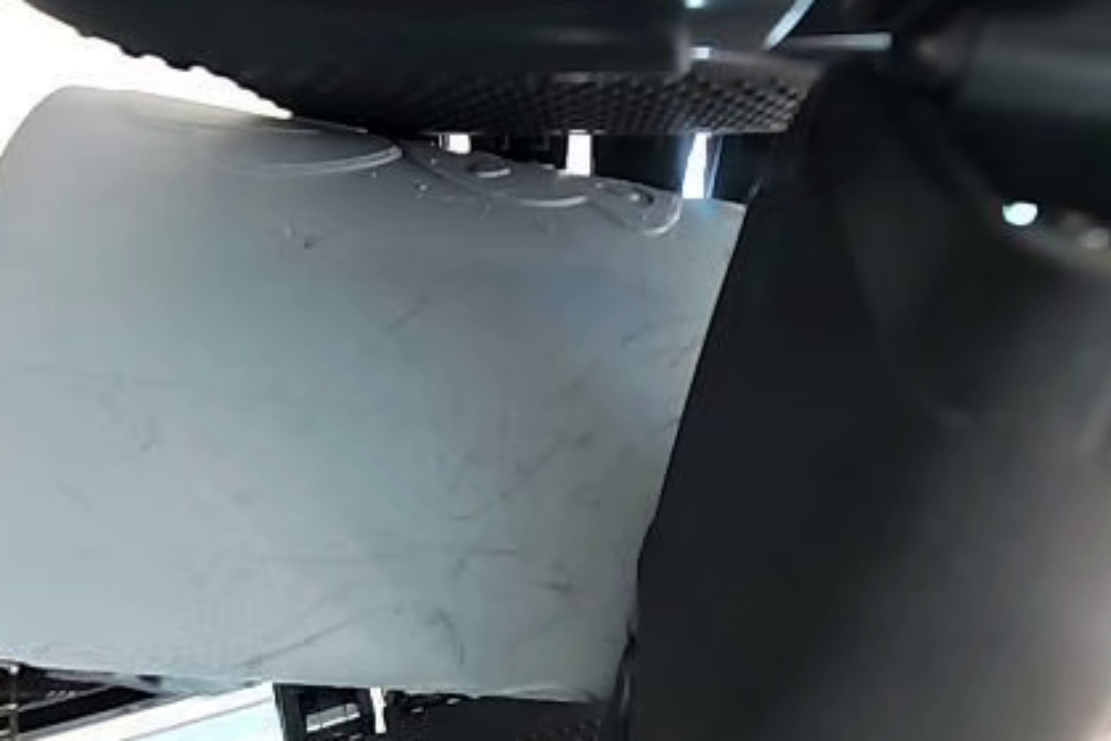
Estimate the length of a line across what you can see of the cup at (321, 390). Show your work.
Actual span ≈ 6.4 cm
Edges: (271, 681), (365, 139)
Apparent span = sqrt((365 - 271)^2 + (681 - 139)^2) = 550 px
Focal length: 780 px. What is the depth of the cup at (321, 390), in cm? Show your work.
Depth = focal length * actual span / apparent span = 780 * 6.4 / 550 = 9.1 cm
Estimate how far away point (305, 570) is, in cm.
8.7
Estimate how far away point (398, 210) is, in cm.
9.2
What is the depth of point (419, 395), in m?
0.088
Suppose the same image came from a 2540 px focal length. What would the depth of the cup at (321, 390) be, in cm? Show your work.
Depth = focal length * actual span / apparent span = 2540 * 6.4 / 550 = 29.6 cm
